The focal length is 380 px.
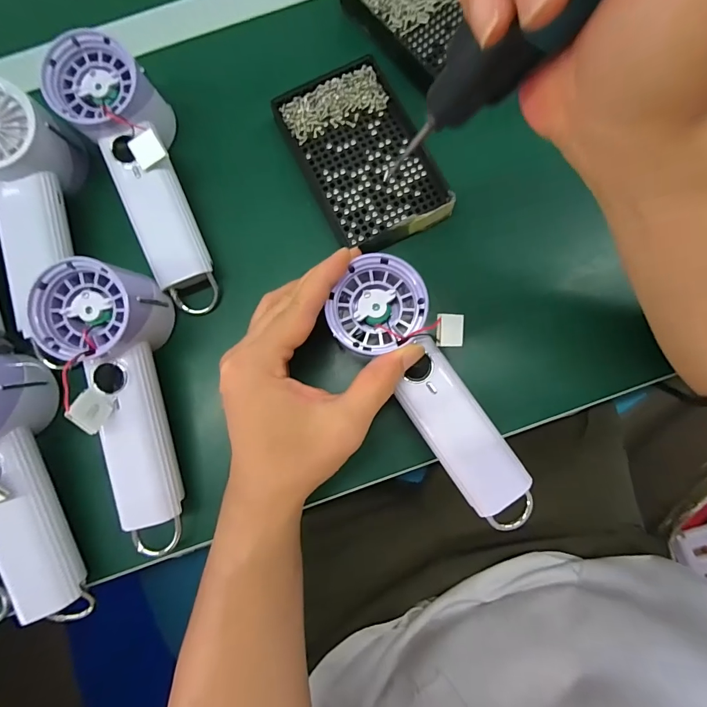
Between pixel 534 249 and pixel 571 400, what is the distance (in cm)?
13.7

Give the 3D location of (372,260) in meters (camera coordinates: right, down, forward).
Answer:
(0.012, -0.059, 0.238)

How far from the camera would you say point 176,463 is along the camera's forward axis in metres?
0.272

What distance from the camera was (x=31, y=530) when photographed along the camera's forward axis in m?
0.259

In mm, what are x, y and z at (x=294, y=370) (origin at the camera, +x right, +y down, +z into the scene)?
(-48, 13, 316)

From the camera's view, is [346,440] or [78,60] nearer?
[346,440]

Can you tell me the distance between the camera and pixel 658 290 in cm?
20.7

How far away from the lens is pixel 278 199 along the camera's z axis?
1.123 ft

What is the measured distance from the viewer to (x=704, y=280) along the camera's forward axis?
188 millimetres

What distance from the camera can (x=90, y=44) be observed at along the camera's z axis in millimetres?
260

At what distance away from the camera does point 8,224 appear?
27.8cm

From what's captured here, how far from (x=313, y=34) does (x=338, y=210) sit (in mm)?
167

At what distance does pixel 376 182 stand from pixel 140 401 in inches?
8.92

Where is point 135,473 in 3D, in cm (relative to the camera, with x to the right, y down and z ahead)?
(-14.1, 7.7, 25.6)

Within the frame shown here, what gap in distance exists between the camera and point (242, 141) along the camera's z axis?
334mm

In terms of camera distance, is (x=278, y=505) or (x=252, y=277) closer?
(x=278, y=505)

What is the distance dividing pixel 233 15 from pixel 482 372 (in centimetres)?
37.1

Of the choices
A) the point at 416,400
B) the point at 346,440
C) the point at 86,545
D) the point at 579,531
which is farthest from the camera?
the point at 579,531

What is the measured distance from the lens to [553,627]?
0.999 ft

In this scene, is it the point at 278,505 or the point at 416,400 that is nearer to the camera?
the point at 278,505

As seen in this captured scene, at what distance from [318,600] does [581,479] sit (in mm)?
298

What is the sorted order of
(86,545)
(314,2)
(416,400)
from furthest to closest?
(314,2)
(86,545)
(416,400)

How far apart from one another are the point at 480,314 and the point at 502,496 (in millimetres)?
199
